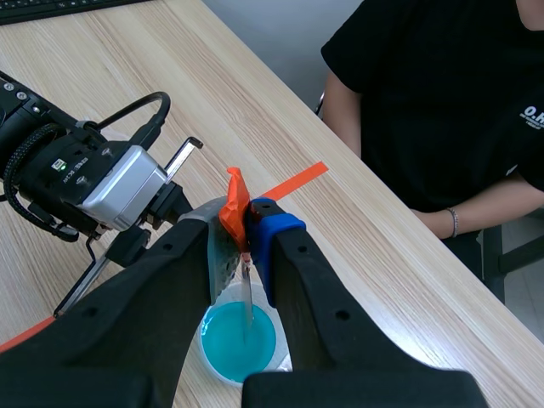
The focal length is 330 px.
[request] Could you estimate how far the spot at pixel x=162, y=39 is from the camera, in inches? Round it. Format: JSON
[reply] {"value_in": 24}
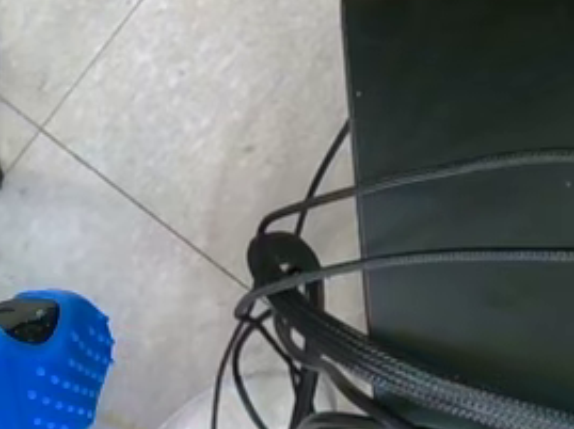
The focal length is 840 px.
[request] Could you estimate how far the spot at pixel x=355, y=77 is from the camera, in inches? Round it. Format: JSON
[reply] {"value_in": 14}
